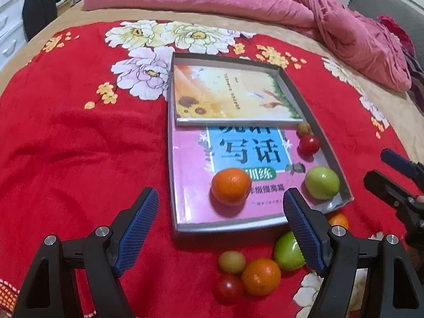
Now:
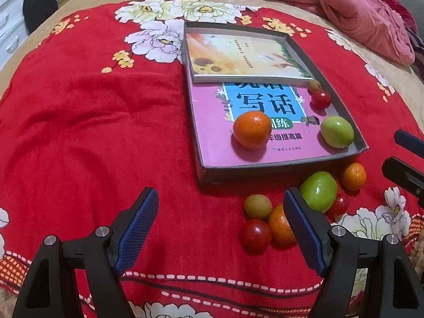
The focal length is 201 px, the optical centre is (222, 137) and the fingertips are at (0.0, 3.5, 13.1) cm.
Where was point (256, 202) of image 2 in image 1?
[230, 259]
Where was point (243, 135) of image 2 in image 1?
[220, 194]
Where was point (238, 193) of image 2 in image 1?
[213, 248]
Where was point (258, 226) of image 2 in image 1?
[230, 282]
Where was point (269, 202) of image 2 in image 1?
[243, 258]
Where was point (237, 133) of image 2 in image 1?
[215, 190]
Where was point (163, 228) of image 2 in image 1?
[137, 278]
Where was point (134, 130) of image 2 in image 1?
[113, 176]
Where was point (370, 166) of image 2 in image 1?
[353, 216]
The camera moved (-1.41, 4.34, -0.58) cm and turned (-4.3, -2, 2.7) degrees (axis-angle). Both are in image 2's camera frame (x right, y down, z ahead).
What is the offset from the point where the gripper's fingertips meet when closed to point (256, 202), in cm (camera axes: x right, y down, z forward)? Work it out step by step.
In image 1: (230, 259)
Lens distortion: too large to triangulate
Depth ≈ 18.1 cm
Right of the camera ≈ 3.2 cm
Down from the camera ≈ 6.2 cm
From the fingertips = (right, down, depth) − fingertips = (3.2, 6.2, 18.1) − (0.0, 3.5, 13.1) = (3.2, 2.7, 5.0) cm
Between the fingers? no
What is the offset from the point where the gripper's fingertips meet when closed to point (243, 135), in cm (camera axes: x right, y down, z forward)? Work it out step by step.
In image 1: (220, 194)
Lens distortion: small
With the camera's turn undone = (220, 194) rotated by (4.3, 2, -2.7) degrees = (229, 178)
Parallax in y = 178 − 135 = 43 px
Pixels from centre = 178 − 137 = 41 px
Depth = (focal length × move down − pixels from centre × move ahead) / parallax = (201 × 4.34 − 41 × (-0.58)) / 43 = (872.34 − (-23.78)) / 43 = 896.12 / 43 = 20.8 cm
Right of the camera = (x − centre x) × depth / focal length = (243 − 222) × 20.8 / 201 = 2.2 cm
Down from the camera = (y − centre y) × depth / focal length = (135 − 137) × 20.8 / 201 = -0.2 cm
From the fingertips = (right, down, depth) − fingertips = (2.2, -0.2, 20.8) − (0.0, 3.5, 13.1) = (2.2, -3.7, 7.7) cm
Between the fingers? no
